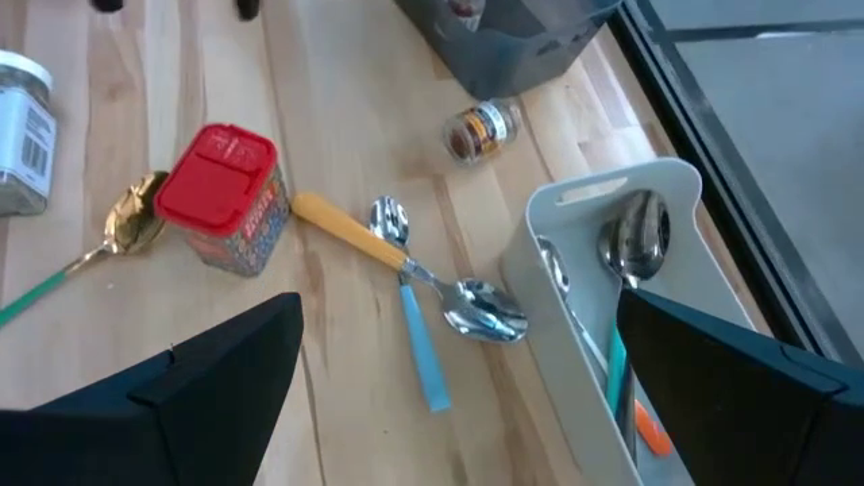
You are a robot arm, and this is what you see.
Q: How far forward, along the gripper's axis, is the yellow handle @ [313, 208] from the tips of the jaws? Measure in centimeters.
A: Approx. 21 centimeters
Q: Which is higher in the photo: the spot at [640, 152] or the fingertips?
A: The spot at [640, 152]
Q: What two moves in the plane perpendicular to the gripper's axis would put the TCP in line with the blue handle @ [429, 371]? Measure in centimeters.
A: 1 centimeter left, 13 centimeters down
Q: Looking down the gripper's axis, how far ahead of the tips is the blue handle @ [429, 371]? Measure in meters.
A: Approx. 0.14 meters
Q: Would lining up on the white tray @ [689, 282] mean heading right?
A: Yes
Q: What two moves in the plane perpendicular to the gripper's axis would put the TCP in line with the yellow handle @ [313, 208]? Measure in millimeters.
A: 96 millimeters left, 35 millimeters down
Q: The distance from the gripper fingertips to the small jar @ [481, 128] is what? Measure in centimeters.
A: Approx. 25 centimeters
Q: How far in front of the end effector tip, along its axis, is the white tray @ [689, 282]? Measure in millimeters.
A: Approx. 197 millimeters
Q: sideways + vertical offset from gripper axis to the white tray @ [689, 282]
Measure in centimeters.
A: 18 centimeters right, 9 centimeters down
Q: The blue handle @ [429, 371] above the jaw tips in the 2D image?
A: No
